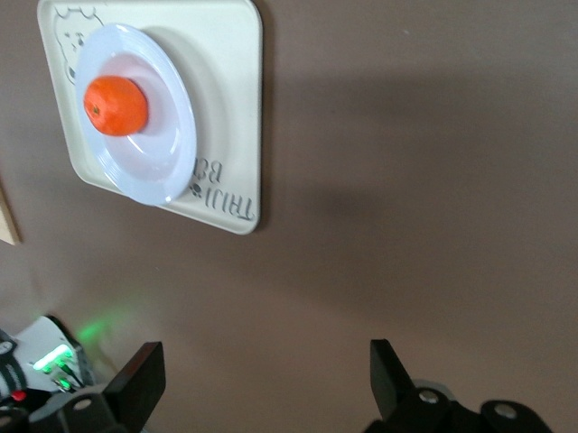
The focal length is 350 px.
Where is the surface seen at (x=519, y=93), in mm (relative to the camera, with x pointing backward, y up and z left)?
(-262, 94, -173)

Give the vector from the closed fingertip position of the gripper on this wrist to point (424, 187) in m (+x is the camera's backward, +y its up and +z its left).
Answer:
(-0.159, 0.088, -0.134)

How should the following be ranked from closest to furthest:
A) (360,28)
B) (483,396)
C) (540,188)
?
(540,188)
(360,28)
(483,396)

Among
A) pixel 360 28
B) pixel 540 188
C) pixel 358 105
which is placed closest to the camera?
pixel 540 188

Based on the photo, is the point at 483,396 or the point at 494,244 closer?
the point at 494,244

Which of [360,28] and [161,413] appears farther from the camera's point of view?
[161,413]

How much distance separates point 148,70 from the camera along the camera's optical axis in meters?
0.439

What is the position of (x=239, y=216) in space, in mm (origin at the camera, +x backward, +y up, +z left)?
(-448, 2, 66)

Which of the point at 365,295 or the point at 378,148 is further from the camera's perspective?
the point at 365,295

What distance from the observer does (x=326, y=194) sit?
14.85 inches

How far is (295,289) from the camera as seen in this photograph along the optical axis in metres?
0.450

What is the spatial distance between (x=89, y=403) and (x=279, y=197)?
322mm

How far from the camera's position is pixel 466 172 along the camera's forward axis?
0.300 meters

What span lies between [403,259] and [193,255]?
1.027ft

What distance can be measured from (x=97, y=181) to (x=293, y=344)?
0.410 metres

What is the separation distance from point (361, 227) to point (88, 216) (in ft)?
1.742

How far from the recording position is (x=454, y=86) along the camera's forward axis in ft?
0.923

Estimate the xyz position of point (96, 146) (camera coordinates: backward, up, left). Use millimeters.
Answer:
(-539, 111, 303)

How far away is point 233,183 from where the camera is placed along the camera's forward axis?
0.435 m

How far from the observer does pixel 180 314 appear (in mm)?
607

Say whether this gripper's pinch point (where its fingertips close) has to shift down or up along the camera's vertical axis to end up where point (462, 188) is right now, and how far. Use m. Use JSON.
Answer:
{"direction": "up", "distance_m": 0.086}

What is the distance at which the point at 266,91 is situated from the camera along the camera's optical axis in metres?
0.369

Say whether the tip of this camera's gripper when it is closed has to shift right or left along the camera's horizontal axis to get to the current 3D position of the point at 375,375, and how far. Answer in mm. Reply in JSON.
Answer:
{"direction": "right", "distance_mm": 44}

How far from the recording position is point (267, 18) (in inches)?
13.37

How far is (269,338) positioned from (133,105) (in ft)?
1.205

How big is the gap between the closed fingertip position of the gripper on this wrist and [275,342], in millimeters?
366

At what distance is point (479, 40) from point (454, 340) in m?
0.284
